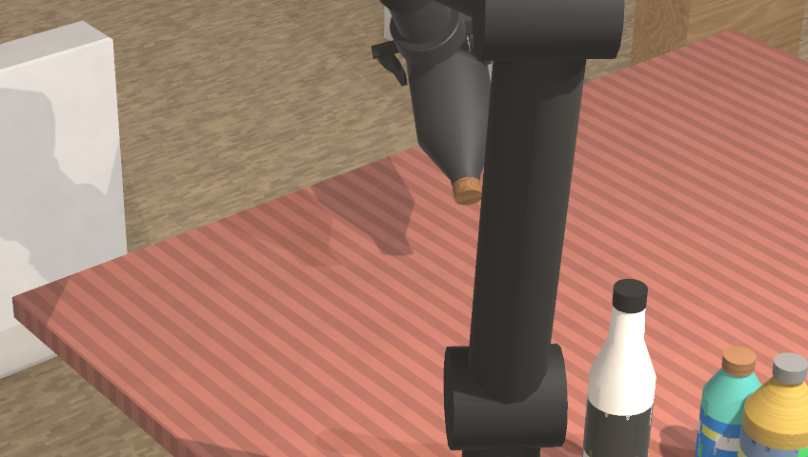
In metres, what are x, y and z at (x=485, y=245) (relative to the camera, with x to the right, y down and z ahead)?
(0.063, 0.013, 1.446)

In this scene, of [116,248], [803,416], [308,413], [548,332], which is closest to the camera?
[548,332]

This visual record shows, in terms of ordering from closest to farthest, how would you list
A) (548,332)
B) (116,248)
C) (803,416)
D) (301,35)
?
(548,332) < (803,416) < (116,248) < (301,35)

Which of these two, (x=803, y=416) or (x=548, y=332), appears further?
(x=803, y=416)

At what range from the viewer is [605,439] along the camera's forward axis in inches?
66.39

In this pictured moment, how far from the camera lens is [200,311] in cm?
201.2

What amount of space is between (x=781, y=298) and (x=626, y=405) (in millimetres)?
455

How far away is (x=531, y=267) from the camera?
144.1 cm

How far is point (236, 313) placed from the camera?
2010 mm

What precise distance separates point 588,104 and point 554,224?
1.055 m

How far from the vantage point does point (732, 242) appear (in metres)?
2.157

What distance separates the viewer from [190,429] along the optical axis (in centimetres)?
183.0

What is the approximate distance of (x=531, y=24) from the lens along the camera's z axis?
127.0 cm

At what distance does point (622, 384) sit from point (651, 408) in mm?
48

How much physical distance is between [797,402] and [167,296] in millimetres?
724

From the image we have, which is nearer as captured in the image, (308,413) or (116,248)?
(308,413)

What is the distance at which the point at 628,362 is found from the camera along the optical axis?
165.2cm

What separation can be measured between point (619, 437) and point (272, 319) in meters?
0.472

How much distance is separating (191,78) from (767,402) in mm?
2584

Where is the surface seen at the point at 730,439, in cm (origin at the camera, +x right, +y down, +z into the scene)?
(30.0, 19.4, 172.2)

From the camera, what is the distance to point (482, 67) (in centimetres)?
201.3

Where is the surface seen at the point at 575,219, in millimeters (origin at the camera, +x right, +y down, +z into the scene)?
(200, -11, 2196)
